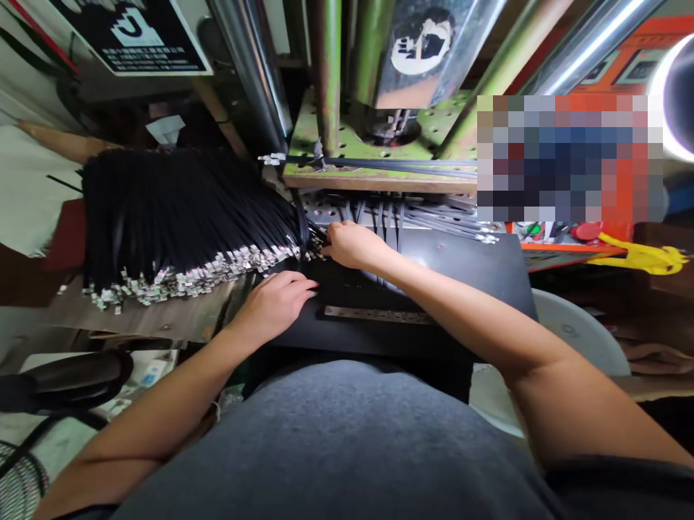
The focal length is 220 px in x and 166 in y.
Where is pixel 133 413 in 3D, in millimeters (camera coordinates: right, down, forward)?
(-218, 208, 213)

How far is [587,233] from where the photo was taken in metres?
0.451

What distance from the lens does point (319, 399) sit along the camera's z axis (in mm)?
208

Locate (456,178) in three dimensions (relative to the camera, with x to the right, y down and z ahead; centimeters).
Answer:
(13.2, -13.3, 28.9)

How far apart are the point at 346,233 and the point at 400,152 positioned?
161 millimetres

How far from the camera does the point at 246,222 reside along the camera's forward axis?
316 mm

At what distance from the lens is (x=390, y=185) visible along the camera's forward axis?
0.297 meters

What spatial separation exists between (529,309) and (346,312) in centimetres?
27.3

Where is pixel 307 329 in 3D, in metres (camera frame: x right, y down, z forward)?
(-0.058, 0.131, 0.320)

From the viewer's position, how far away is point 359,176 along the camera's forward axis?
28.4cm

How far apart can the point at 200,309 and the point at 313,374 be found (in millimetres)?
204

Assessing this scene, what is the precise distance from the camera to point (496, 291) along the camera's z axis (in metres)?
0.362

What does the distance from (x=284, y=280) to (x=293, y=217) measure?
14.6 cm

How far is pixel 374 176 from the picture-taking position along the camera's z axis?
0.930ft

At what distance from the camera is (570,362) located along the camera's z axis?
215 millimetres

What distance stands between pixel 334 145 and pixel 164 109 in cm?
98.8

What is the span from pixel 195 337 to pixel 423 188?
16.16 inches

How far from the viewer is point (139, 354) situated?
70.0 cm
